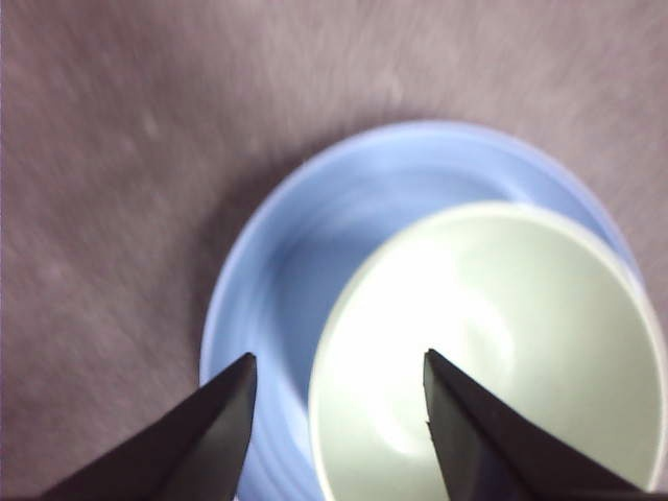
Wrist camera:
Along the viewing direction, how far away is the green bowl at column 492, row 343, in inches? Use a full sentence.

The green bowl at column 492, row 343 sits 8.7 inches from the camera.

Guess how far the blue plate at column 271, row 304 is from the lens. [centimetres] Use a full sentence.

Seen from the camera, the blue plate at column 271, row 304 lies at a depth of 19.7 centimetres.

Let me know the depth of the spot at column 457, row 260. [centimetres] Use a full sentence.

The depth of the spot at column 457, row 260 is 21.3 centimetres.

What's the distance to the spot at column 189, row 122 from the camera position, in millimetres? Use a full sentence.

In camera coordinates, the spot at column 189, row 122 has a depth of 205 millimetres.

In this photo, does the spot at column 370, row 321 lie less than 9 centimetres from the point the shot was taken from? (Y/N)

N

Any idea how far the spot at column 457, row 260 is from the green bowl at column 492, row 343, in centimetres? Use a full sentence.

The spot at column 457, row 260 and the green bowl at column 492, row 343 are 4.4 centimetres apart.

